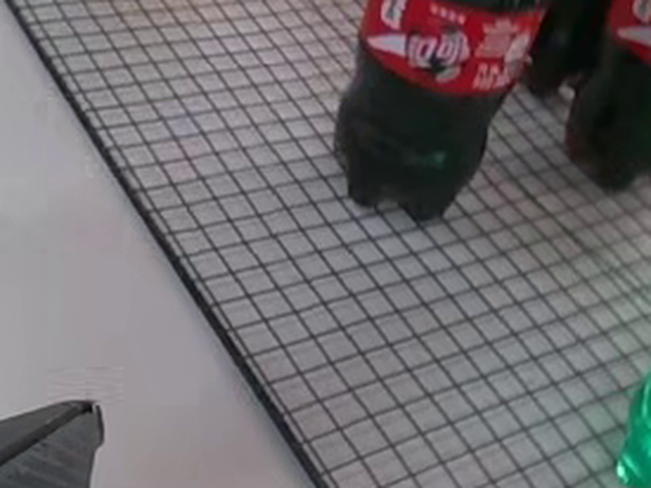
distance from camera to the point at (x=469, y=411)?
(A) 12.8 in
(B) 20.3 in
(A)
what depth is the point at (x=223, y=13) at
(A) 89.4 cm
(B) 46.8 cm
(B)
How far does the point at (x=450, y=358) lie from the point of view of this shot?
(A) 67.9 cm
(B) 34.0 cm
(B)
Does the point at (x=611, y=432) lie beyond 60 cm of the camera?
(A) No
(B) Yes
(A)
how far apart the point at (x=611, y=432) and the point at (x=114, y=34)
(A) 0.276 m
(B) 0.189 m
(A)
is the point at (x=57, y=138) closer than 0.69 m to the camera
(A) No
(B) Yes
(B)
